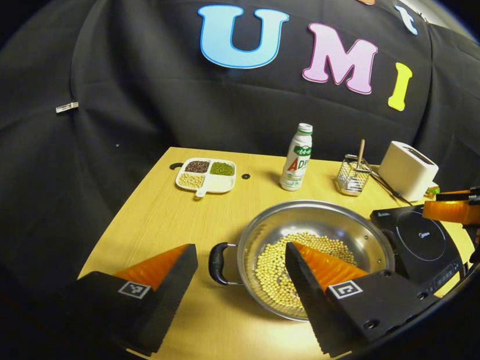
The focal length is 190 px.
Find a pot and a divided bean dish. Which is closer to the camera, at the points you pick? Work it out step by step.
Pot: pixel (320, 218), depth ≈ 34.7 cm
Divided bean dish: pixel (206, 176), depth ≈ 50.0 cm
Compare the depths: 34.7 < 50.0
Answer: pot
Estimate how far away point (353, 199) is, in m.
0.47
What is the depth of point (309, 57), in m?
0.58
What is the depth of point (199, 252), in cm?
29.4
